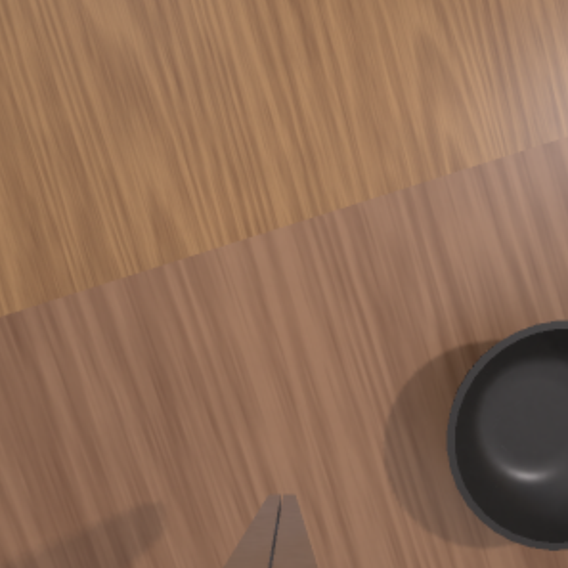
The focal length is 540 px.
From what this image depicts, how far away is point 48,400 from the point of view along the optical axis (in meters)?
0.228

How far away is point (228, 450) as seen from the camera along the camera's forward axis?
8.91 inches

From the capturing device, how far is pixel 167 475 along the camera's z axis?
22.7 centimetres

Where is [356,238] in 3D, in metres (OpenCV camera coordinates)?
(0.031, -0.019, 0.222)

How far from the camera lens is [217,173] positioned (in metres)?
0.224

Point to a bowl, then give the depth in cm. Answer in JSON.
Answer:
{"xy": [561, 435], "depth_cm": 21.7}

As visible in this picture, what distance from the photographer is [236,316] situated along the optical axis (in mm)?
225

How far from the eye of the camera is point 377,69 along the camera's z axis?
221mm

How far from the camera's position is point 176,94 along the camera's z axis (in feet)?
0.735

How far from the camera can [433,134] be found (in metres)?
0.221
